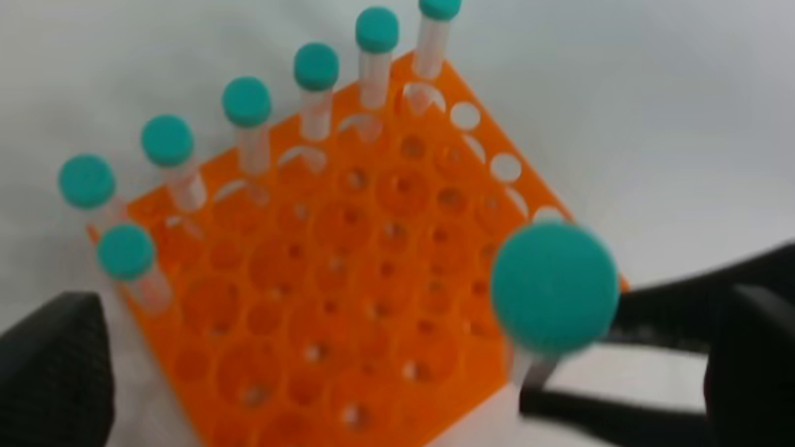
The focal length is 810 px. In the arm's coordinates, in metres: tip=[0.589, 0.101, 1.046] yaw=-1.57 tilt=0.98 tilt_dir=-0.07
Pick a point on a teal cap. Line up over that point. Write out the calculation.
Teal cap: pixel (85, 179)
Spot straight below the gripper: below the picture
Gap right in the picture ≈ -0.107 m
Gap up in the picture ≈ 0.122 m
Picture right, in the arm's axes = (cos(yaw), sin(yaw)) = (cos(-1.57), sin(-1.57)) = (0.001, -1.000)
Picture up, in the arm's axes = (-sin(yaw), cos(yaw)) = (1.000, 0.001)
Move = gap right × picture right + gap up × picture up = -0.107 × (0.001, -1.000) + 0.122 × (1.000, 0.001) = (0.122, 0.107) m
New position = tip + move = (0.589, 0.101) + (0.122, 0.107) = (0.711, 0.208) m
Distance to move = √(0.122² + 0.107²) = 0.162 m
Lined up to begin with (within 0.02 m)? 0.162 ≥ 0.02, so no
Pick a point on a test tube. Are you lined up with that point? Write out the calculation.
Test tube: pixel (165, 136)
Spot straight below the gripper: below the picture
Gap right in the picture ≈ -0.080 m
Gap up in the picture ≈ 0.145 m
Picture right, in the arm's axes = (cos(yaw), sin(yaw)) = (cos(-1.57), sin(-1.57)) = (0.001, -1.000)
Picture up, in the arm's axes = (-sin(yaw), cos(yaw)) = (1.000, 0.001)
Move = gap right × picture right + gap up × picture up = -0.080 × (0.001, -1.000) + 0.145 × (1.000, 0.001) = (0.145, 0.080) m
New position = tip + move = (0.589, 0.101) + (0.145, 0.080) = (0.734, 0.181) m
Distance to move = √(0.145² + 0.080²) = 0.166 m
Lined up (within 0.02 m)? 0.166 ≥ 0.02, so no
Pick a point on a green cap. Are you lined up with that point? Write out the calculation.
Green cap: pixel (318, 65)
Spot straight below the gripper: below the picture
Gap right in the picture ≈ -0.018 m
Gap up in the picture ≈ 0.188 m
Picture right, in the arm's axes = (cos(yaw), sin(yaw)) = (cos(-1.57), sin(-1.57)) = (0.001, -1.000)
Picture up, in the arm's axes = (-sin(yaw), cos(yaw)) = (1.000, 0.001)
Move = gap right × picture right + gap up × picture up = -0.018 × (0.001, -1.000) + 0.188 × (1.000, 0.001) = (0.188, 0.018) m
New position = tip + move = (0.589, 0.101) + (0.188, 0.018) = (0.777, 0.119) m
Distance to move = √(0.188² + 0.018²) = 0.189 m
Lined up (within 0.02 m)? 0.189 ≥ 0.02, so no
